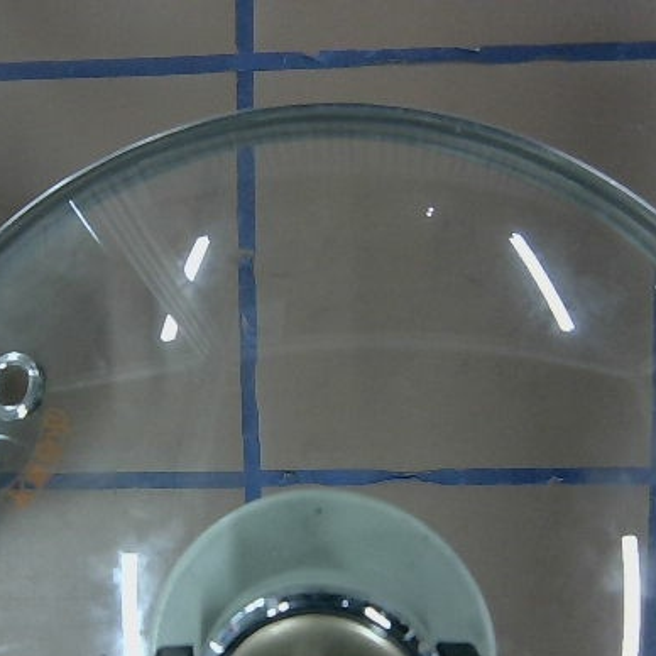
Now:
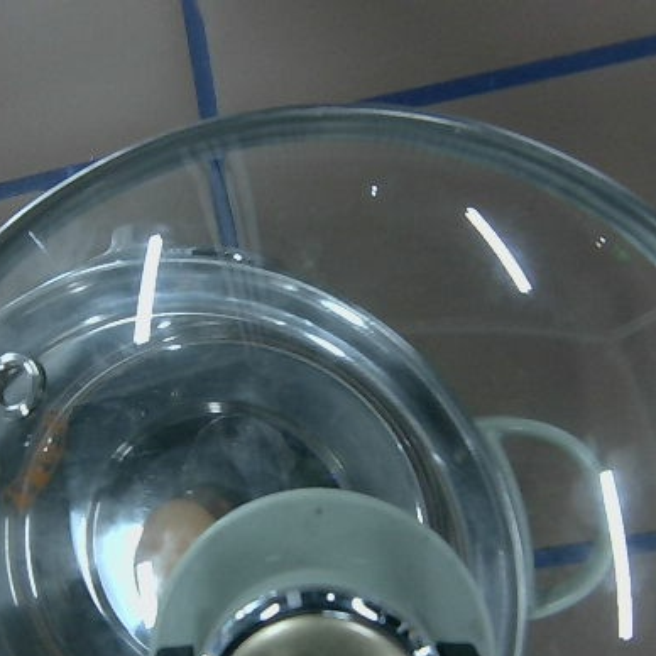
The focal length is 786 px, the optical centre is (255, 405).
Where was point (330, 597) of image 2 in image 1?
moved
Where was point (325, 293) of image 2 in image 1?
out of view
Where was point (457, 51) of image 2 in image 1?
[45, 35]
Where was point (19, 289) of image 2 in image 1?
out of view
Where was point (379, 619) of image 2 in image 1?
moved
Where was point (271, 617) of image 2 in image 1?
moved
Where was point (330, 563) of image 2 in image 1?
moved
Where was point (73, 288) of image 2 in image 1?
out of view
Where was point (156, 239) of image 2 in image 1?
out of view
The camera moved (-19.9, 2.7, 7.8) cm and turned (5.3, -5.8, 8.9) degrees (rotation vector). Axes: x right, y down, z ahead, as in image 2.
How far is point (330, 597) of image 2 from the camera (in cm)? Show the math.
Match in image 1: it moved, so can't triangulate
Depth by eye: about 14.5 cm
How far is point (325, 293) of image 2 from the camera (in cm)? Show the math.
Match in image 1: out of view, so can't triangulate
Depth by eye: about 22.8 cm
